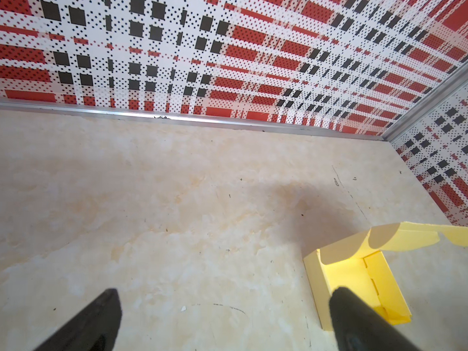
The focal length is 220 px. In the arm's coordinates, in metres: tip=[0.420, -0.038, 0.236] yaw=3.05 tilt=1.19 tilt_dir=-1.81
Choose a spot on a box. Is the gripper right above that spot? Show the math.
Box: at (359, 276)
Spot straight below the gripper: (163, 345)
Gap right in the image ≈ 0.331 m
Gap up in the image ≈ 0.101 m
Image right, in the arm's axes = (cos(yaw), sin(yaw)) = (cos(3.05), sin(3.05)) = (-0.996, 0.091)
Image up, in the arm's axes = (-sin(yaw), cos(yaw)) = (-0.091, -0.996)
Move = gap right · image right + gap up · image up = 0.331 · (-0.996, 0.091) + 0.101 · (-0.091, -0.996) = (-0.339, -0.070) m
Goal = tip + move = (0.420, -0.038) + (-0.339, -0.070) = (0.081, -0.108) m
Distance to move = √((-0.339)² + (-0.070)²) = 0.346 m
Lined up (within 0.02 m)? 0.346 ≥ 0.02, so no
